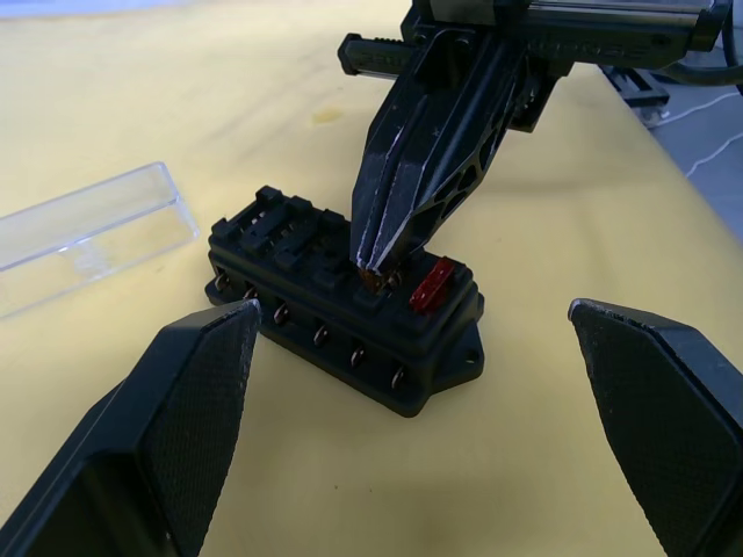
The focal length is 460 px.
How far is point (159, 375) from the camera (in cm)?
6.6
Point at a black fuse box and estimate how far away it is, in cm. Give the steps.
Position in the image: (280, 254)
Edge pixels: (220, 220), (482, 368)
Size in the image = sqrt((482 - 220)**2 + (368 - 220)**2) = 301 px
Physical size ~ 10.3 cm
Depth = focal length * physical size / size in the image = 460 * 10.3 / 301 = 15.7 cm
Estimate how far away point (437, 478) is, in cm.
12.6
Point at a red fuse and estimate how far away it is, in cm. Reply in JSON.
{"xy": [430, 295], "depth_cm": 12.7}
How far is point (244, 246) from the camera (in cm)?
15.4
